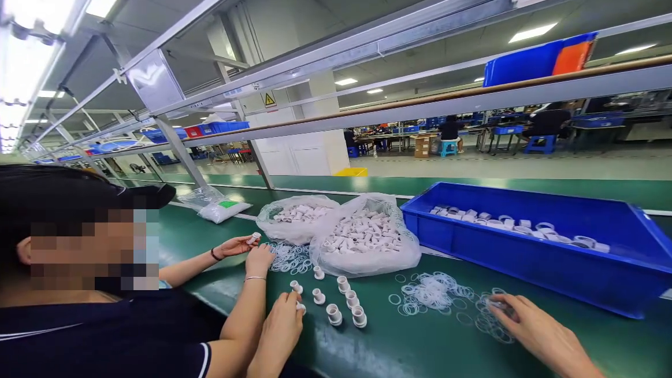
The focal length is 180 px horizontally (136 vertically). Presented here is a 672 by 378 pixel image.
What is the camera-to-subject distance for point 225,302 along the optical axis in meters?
0.505

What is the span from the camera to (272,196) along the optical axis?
5.311 ft

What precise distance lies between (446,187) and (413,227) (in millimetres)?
334

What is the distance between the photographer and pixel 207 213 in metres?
1.011

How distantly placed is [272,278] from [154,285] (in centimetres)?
27.7

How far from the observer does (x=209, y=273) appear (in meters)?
0.659

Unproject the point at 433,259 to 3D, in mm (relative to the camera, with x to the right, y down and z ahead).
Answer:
(303, 288, 571)

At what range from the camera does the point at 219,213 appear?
1.010 meters

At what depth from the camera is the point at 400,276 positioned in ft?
1.687

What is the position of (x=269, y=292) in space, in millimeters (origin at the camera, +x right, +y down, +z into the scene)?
(-181, 372, 501)

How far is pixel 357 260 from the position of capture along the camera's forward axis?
50.7cm

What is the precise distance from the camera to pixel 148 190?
37.8 cm

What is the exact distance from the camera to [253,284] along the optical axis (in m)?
0.493

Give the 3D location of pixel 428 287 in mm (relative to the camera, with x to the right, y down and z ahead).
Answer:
(220, 307, 438)

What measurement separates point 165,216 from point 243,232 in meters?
0.541
